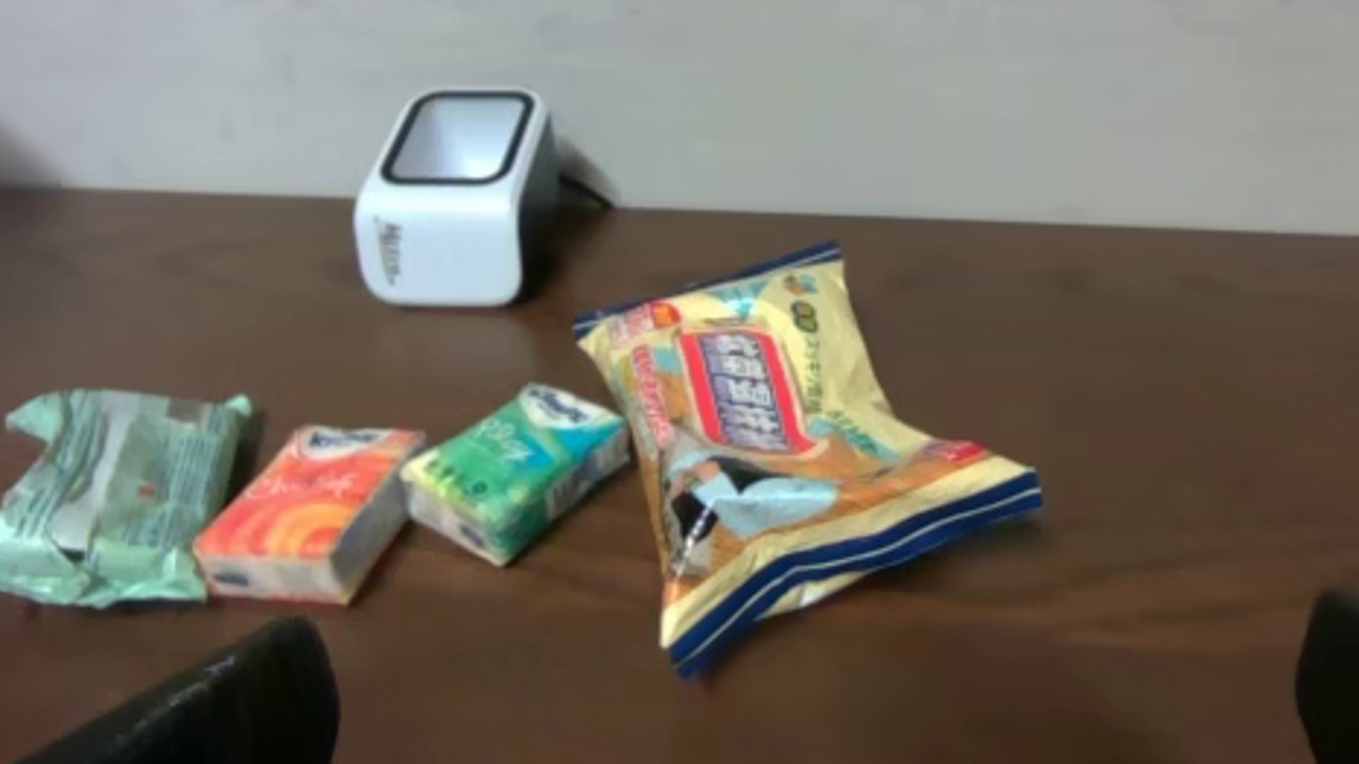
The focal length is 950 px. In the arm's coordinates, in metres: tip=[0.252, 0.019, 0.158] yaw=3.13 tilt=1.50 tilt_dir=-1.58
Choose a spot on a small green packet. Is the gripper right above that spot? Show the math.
Small green packet: at (86, 543)
Spot straight below the gripper: below the image
Offset right in the image ≈ -0.237 m
Offset up in the image ≈ 0.170 m
Image right, in the arm's axes = (cos(yaw), sin(yaw)) = (cos(3.13), sin(3.13)) = (-1.000, 0.012)
Image up, in the arm's axes = (-sin(yaw), cos(yaw)) = (-0.012, -1.000)
Move = offset right × image right + offset up × image up = -0.237 × (-1.000, 0.012) + 0.170 × (-0.012, -1.000) = (0.235, -0.173) m
New position = tip + move = (0.252, 0.019) + (0.235, -0.173) = (0.487, -0.154) m
Distance to move = √(0.235² + (-0.173)²) = 0.292 m
Lined up (within 0.02 m)? 0.292 ≥ 0.02, so no
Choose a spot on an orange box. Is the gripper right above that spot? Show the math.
Orange box: at (293, 543)
Spot straight below the gripper: below the image
Offset right in the image ≈ -0.173 m
Offset up in the image ≈ 0.177 m
Image right, in the arm's axes = (cos(yaw), sin(yaw)) = (cos(3.13), sin(3.13)) = (-1.000, 0.012)
Image up, in the arm's axes = (-sin(yaw), cos(yaw)) = (-0.012, -1.000)
Move = offset right × image right + offset up × image up = -0.173 × (-1.000, 0.012) + 0.177 × (-0.012, -1.000) = (0.171, -0.179) m
New position = tip + move = (0.252, 0.019) + (0.171, -0.179) = (0.423, -0.160) m
Distance to move = √(0.171² + (-0.179)²) = 0.248 m
Lined up (within 0.02 m)? 0.248 ≥ 0.02, so no
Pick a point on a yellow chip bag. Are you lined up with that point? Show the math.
Yellow chip bag: at (803, 494)
Spot straight below the gripper: below the image
Offset right in the image ≈ -0.002 m
Offset up in the image ≈ 0.171 m
Image right, in the arm's axes = (cos(yaw), sin(yaw)) = (cos(3.13), sin(3.13)) = (-1.000, 0.012)
Image up, in the arm's axes = (-sin(yaw), cos(yaw)) = (-0.012, -1.000)
Move = offset right × image right + offset up × image up = -0.002 × (-1.000, 0.012) + 0.171 × (-0.012, -1.000) = (0.000, -0.171) m
New position = tip + move = (0.252, 0.019) + (0.000, -0.171) = (0.252, -0.152) m
Distance to move = √(0.000² + (-0.171)²) = 0.171 m
Lined up (within 0.02 m)? 0.171 ≥ 0.02, so no
